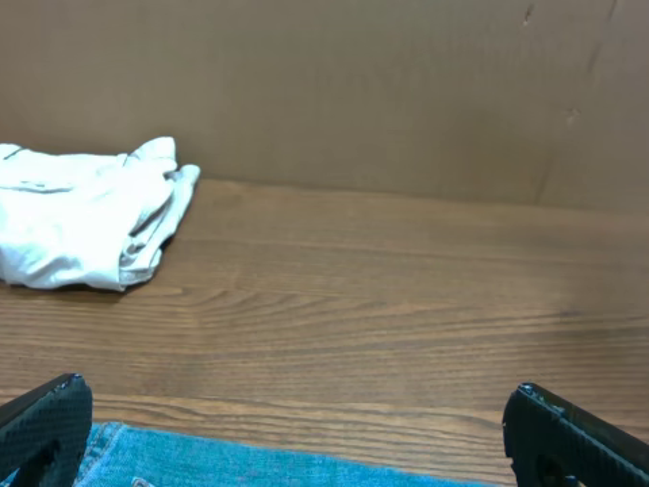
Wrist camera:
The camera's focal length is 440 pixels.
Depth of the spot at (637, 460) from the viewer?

6.4 cm

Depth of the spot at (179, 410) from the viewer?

28.0 cm

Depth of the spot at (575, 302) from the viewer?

44.5 cm

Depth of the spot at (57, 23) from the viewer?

49.6 cm

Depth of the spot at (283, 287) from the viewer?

40.8 cm

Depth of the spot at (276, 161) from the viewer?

59.9 cm

